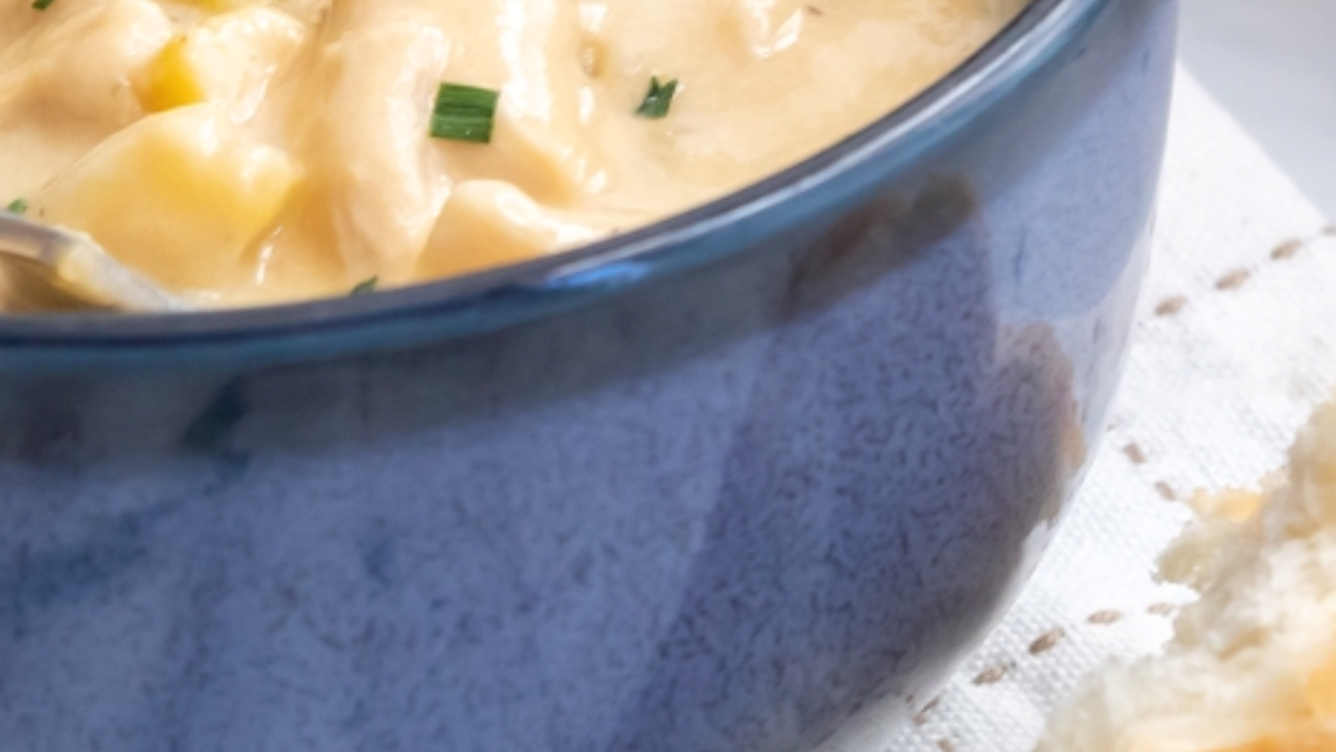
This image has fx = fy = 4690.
I'd like the distance from the camera to the diced potato chunk at column 175, row 195. [mm] No need to be exact. The camera is 283 millimeters from the diced potato chunk at column 175, row 195.
does the camera sit more than 600 millimeters from the spot at pixel column 576, row 424 No
What depth would a depth sensor at the camera report for the spot at pixel column 925, row 478 in mm? No need to be exact. Somewhere near 272 millimeters.
Next, the distance between the diced potato chunk at column 175, row 195 and the spot at pixel column 464, row 441. [mm] No need to be exact. Best guess: 35 millimeters.
What's the camera depth reading for the spot at pixel column 464, row 441 in mm? No need to be exact. It's about 255 millimeters away.
